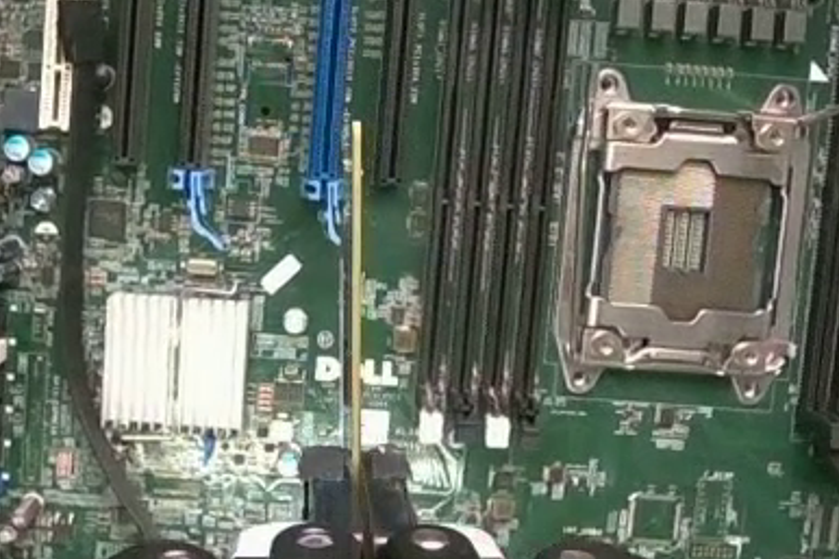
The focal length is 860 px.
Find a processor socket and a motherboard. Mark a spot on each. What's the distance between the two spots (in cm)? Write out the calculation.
Processor socket: at (687, 196), depth ≈ 26.9 cm
Motherboard: at (629, 288), depth ≈ 27.1 cm
Gap across the image ≈ 3.4 cm
Depth gap = 27.1 − 26.9 = 0.2 cm
Straight-line distance = √(gap across the image² + depth gap²) = √(3.4² + 0.2²) = 3.4 cm
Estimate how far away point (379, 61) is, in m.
0.269
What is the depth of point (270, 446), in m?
0.278
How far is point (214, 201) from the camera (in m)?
0.272
